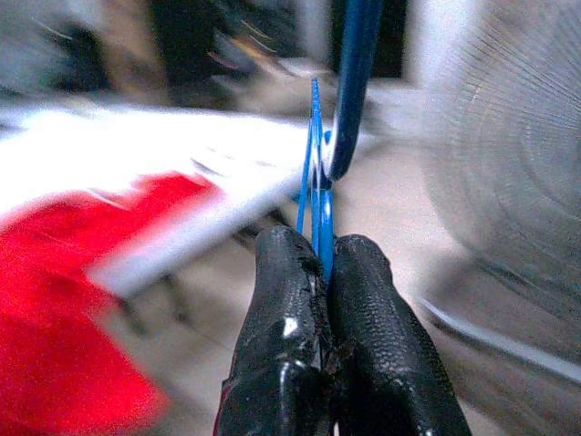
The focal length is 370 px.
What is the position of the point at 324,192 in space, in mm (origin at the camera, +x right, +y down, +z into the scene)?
(8, -6, 92)

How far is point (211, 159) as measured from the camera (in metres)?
0.516

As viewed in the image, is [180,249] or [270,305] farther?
[180,249]

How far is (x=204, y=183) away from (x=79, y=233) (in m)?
0.151

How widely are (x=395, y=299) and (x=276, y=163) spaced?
44.7 cm

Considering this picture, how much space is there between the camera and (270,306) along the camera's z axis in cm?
6.3

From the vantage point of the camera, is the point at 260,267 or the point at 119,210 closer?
the point at 260,267

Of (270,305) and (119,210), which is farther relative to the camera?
(119,210)

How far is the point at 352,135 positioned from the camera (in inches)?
2.66

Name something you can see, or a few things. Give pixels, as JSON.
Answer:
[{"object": "thin blue plastic hanger", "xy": [318, 181]}]

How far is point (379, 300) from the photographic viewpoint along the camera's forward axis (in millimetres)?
66

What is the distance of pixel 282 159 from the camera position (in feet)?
1.699

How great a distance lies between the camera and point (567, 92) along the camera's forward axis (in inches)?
15.92

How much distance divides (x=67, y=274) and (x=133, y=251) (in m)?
0.059

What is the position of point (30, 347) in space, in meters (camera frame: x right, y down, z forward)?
(-0.157, 0.078, 0.222)

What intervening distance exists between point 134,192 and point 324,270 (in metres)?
0.343

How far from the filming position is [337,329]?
0.067 m

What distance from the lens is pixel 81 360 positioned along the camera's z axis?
0.782ft
